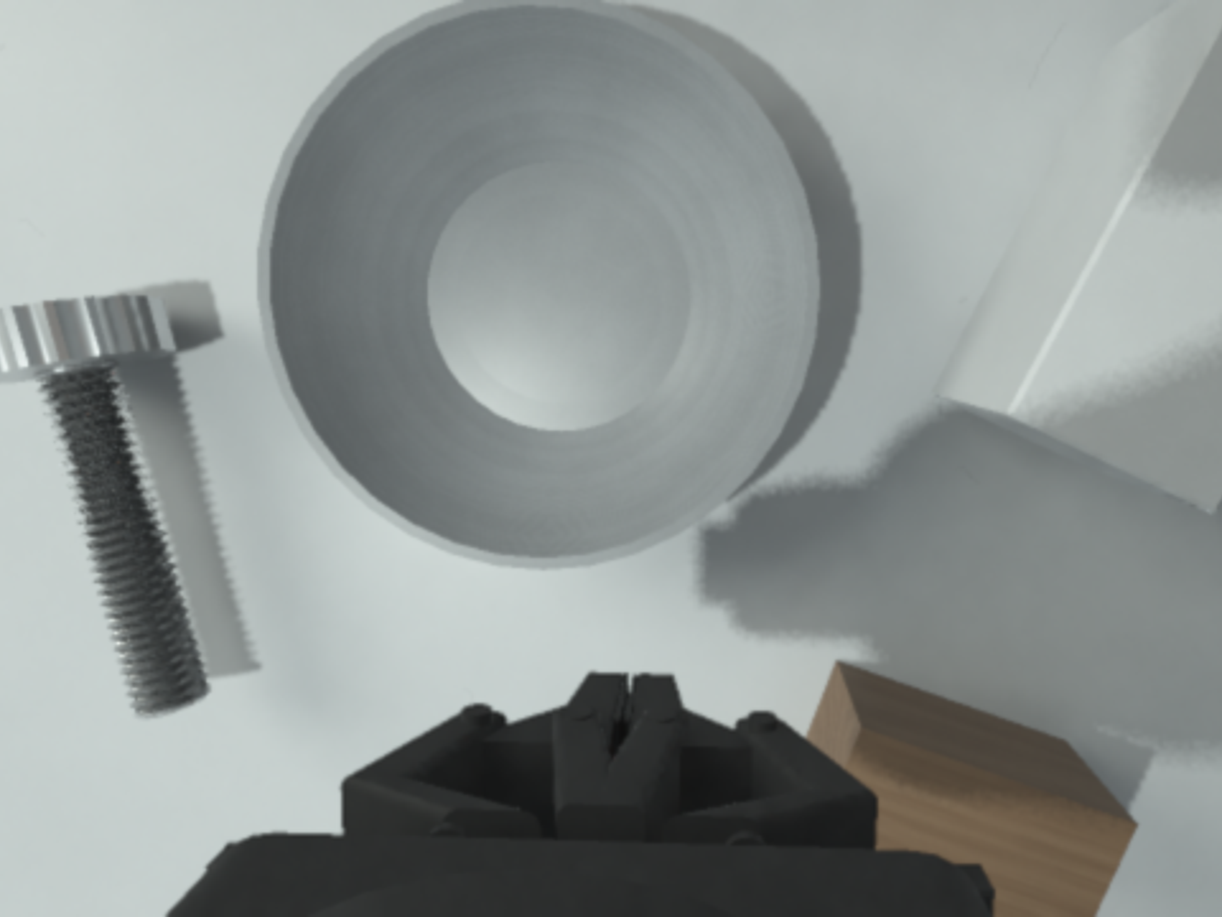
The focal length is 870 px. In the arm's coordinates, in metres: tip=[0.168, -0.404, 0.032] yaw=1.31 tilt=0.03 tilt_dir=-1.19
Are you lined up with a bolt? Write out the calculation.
Bolt: at (103, 467)
Going straight down, the gripper lands at: (663, 580)
Error right in the picture ~ -0.145 m
Error up in the picture ~ 0.035 m
Picture right, in the arm's axes = (cos(yaw), sin(yaw)) = (cos(1.31), sin(1.31)) = (0.258, 0.966)
Picture up, in the arm's axes = (-sin(yaw), cos(yaw)) = (-0.966, 0.258)
Move = error right * picture right + error up * picture up = -0.145 * (0.258, 0.966) + 0.035 * (-0.966, 0.258) = (-0.071, -0.131) m
New position = tip + move = (0.168, -0.404) + (-0.071, -0.131) = (0.097, -0.535) m
Distance to move = sqrt((-0.071)**2 + (-0.131)**2) = 0.149 m
Lined up (within 0.02 m)? 0.149 >= 0.02, so no
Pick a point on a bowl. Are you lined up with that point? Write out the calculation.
Bowl: at (538, 281)
Going straight down, the gripper lands at: (663, 580)
Error right in the picture ~ -0.035 m
Error up in the picture ~ 0.085 m
Picture right, in the arm's axes = (cos(yaw), sin(yaw)) = (cos(1.31), sin(1.31)) = (0.258, 0.966)
Picture up, in the arm's axes = (-sin(yaw), cos(yaw)) = (-0.966, 0.258)
Move = error right * picture right + error up * picture up = -0.035 * (0.258, 0.966) + 0.085 * (-0.966, 0.258) = (-0.091, -0.012) m
New position = tip + move = (0.168, -0.404) + (-0.091, -0.012) = (0.077, -0.416) m
Distance to move = sqrt((-0.091)**2 + (-0.012)**2) = 0.092 m
Lined up (within 0.02 m)? 0.092 >= 0.02, so no
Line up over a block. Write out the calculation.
Block: at (976, 793)
Going straight down, the gripper lands at: (663, 580)
Error right in the picture ~ 0.079 m
Error up in the picture ~ -0.038 m
Picture right, in the arm's axes = (cos(yaw), sin(yaw)) = (cos(1.31), sin(1.31)) = (0.258, 0.966)
Picture up, in the arm's axes = (-sin(yaw), cos(yaw)) = (-0.966, 0.258)
Move = error right * picture right + error up * picture up = 0.079 * (0.258, 0.966) + (-0.038) * (-0.966, 0.258) = (0.057, 0.067) m
New position = tip + move = (0.168, -0.404) + (0.057, 0.067) = (0.225, -0.337) m
Distance to move = sqrt(0.057**2 + 0.067**2) = 0.088 m
Lined up before moving (within 0.02 m)? 0.088 >= 0.02, so no
